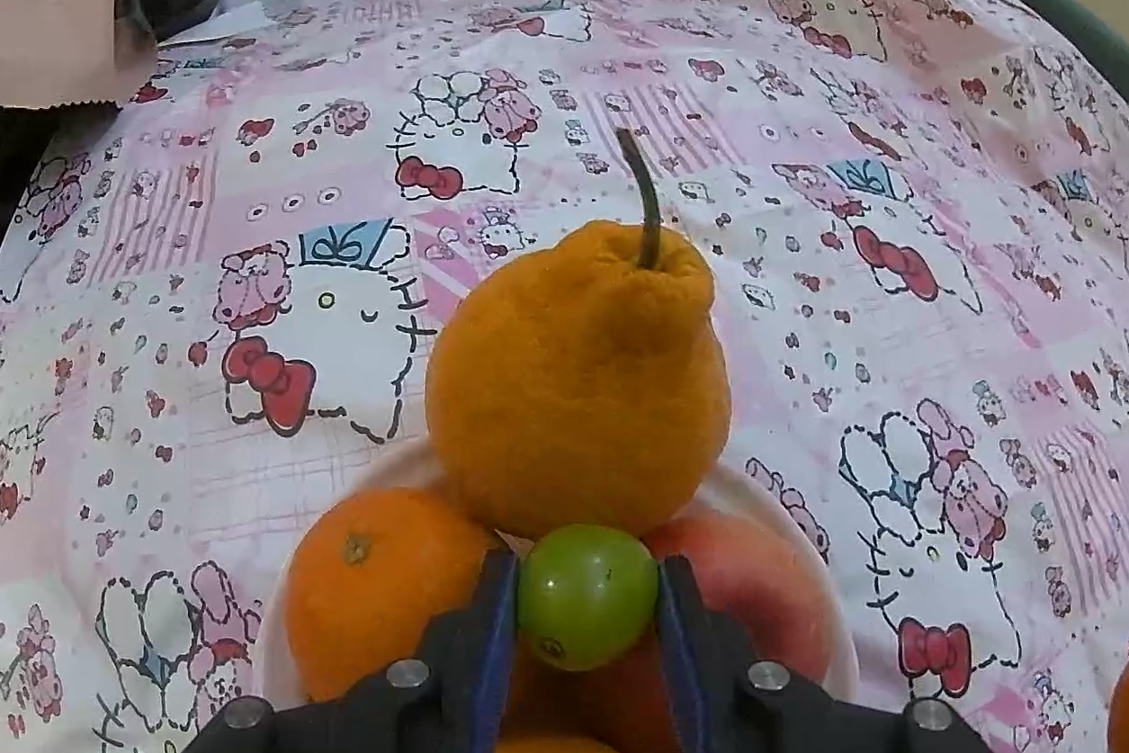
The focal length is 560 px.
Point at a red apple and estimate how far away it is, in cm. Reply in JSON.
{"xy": [748, 599], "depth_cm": 12.9}
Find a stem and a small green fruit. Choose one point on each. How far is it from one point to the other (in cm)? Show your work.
Stem: at (649, 212), depth: about 10.9 cm
Small green fruit: at (586, 608), depth: about 10.7 cm
Difference in the image plane: about 8.2 cm
Depth difference = 10.9 - 10.7 = 0.2 cm
Straight-line distance = sqrt(difference in the image plane^2 + depth difference^2) = sqrt(8.2^2 + 0.2^2) = 8.2 cm
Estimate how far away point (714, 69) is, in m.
0.359
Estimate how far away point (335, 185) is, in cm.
27.8
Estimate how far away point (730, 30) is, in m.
0.416
